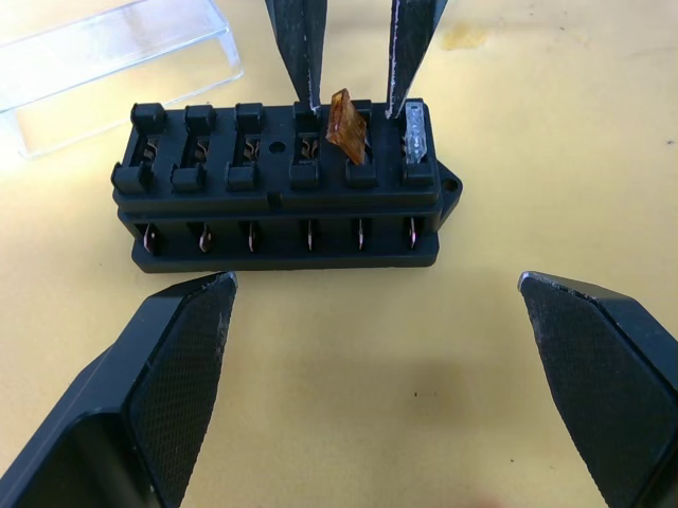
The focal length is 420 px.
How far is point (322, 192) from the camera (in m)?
0.106
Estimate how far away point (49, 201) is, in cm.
13.9
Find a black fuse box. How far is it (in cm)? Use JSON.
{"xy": [241, 187], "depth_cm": 10.6}
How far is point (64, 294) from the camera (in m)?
0.122
